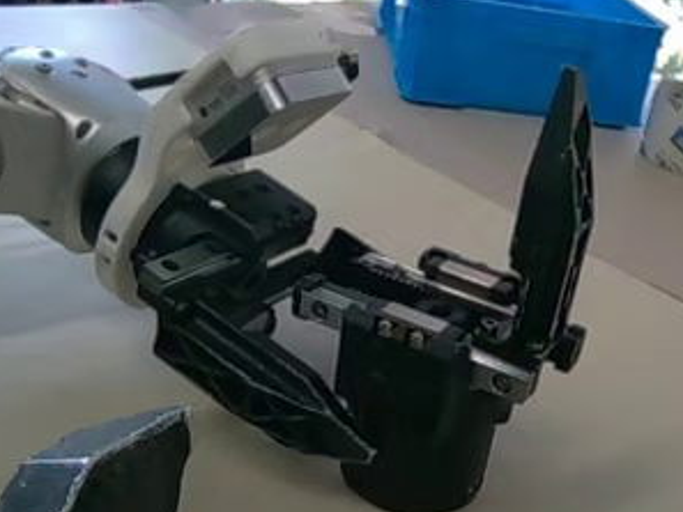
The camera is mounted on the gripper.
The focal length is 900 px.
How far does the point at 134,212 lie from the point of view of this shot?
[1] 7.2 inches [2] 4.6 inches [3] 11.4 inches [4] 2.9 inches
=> 3
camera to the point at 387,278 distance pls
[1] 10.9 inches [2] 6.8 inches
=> 1
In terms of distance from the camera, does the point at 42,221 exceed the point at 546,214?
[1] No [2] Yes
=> 2
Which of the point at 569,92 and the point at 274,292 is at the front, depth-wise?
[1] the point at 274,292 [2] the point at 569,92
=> 2
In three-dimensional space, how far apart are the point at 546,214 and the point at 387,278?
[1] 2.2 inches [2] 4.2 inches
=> 1
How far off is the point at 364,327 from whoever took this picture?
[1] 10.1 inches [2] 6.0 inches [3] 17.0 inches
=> 1
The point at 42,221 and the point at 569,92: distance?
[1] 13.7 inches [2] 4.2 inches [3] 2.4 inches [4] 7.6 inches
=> 4
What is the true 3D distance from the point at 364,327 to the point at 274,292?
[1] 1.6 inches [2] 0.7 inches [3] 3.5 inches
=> 1
